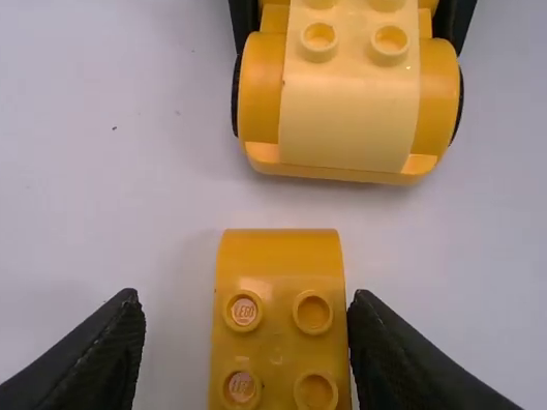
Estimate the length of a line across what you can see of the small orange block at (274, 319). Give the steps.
Real size ≈ 3.0 cm
Opposite edges: (213, 319), (346, 319)
Apparent size = 346 − 213 = 133 px
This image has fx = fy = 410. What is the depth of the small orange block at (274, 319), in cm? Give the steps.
Depth = focal length × real size ÷ apparent size = 410 × 3.0 ÷ 133 = 9.2 cm
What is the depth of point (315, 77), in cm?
9.9
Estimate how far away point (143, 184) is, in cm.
13.5
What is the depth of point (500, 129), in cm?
12.6
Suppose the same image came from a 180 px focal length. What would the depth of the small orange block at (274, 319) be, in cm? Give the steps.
Depth = focal length × real size ÷ apparent size = 180 × 3.0 ÷ 133 = 4.1 cm
